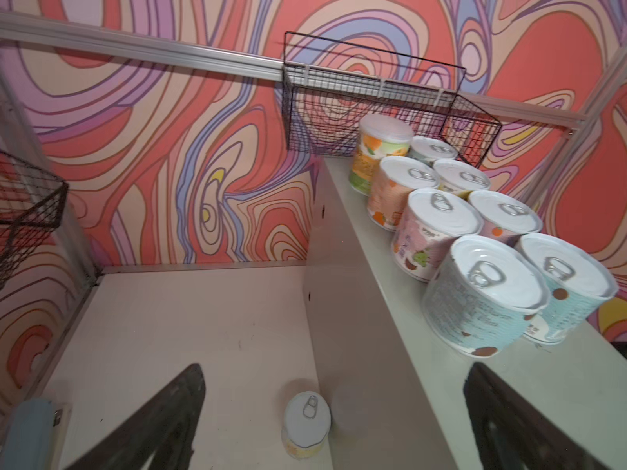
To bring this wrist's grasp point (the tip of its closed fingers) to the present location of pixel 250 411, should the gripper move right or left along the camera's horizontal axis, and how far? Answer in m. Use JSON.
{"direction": "left", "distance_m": 0.116}

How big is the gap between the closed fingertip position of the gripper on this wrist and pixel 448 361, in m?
0.157

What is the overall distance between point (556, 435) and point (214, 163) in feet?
2.066

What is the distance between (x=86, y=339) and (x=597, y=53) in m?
1.245

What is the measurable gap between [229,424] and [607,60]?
1.096m

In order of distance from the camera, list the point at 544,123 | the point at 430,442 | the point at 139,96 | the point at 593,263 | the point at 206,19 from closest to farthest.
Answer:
the point at 430,442 → the point at 593,263 → the point at 206,19 → the point at 139,96 → the point at 544,123

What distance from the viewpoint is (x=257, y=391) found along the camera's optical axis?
503 mm

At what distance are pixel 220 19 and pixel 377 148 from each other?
1.167 ft

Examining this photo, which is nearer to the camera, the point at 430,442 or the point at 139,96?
the point at 430,442

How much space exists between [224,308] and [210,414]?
7.98 inches

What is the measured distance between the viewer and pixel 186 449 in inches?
3.45

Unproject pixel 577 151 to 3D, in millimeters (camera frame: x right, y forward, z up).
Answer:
(716, 655, 211)

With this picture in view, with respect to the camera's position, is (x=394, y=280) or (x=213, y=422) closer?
(x=394, y=280)

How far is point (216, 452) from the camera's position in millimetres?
435

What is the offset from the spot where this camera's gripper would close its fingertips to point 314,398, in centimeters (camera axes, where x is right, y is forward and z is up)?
(-0.3, 35.2, -20.7)

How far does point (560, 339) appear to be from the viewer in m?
0.223

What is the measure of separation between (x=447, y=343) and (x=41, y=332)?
0.739 metres

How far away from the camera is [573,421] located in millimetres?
180

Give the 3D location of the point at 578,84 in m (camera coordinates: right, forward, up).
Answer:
(0.658, 0.597, 0.348)

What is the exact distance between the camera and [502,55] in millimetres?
542

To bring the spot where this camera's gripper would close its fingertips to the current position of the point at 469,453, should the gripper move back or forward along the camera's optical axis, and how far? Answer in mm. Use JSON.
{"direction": "forward", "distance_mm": 66}

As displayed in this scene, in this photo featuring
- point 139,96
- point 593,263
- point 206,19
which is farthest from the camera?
point 139,96

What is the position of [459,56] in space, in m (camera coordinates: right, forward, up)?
(0.312, 0.534, 0.357)

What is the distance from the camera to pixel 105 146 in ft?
1.774

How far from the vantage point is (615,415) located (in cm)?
18.6

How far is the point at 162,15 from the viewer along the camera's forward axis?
0.439 metres

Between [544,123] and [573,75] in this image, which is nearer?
[573,75]
